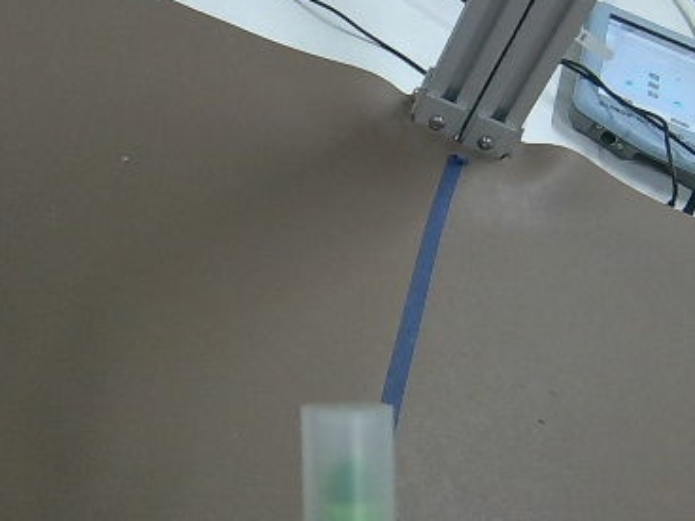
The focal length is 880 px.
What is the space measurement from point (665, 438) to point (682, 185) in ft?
1.363

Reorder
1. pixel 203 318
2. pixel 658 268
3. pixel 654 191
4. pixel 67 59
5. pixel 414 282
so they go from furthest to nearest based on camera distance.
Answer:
1. pixel 654 191
2. pixel 658 268
3. pixel 67 59
4. pixel 414 282
5. pixel 203 318

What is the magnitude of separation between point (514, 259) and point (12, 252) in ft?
0.892

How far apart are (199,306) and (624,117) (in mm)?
517

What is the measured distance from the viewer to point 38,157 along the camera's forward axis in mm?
443

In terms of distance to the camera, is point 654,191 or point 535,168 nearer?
point 535,168

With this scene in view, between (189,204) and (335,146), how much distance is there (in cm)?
10.8

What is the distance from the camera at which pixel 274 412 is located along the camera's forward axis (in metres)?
0.387

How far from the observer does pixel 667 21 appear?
1034 millimetres

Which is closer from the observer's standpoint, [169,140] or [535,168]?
[169,140]

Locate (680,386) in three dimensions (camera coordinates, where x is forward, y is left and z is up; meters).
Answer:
(0.481, -0.178, -0.068)

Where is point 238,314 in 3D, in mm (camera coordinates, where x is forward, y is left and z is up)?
(417, 52, -26)

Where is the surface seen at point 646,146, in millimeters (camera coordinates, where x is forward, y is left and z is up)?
(785, -260, 99)

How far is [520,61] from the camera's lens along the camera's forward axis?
0.514 metres

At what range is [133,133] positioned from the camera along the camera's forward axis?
477 millimetres

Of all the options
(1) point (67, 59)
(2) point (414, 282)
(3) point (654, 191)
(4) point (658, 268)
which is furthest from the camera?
(3) point (654, 191)

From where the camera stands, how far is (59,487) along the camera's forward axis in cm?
33.3

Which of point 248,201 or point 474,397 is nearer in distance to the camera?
point 474,397

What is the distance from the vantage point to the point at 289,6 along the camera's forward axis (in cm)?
81.3

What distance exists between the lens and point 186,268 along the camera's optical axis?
1.394ft

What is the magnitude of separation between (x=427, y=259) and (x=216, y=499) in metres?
0.190

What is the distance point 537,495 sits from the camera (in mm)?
403

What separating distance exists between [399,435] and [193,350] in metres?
0.102
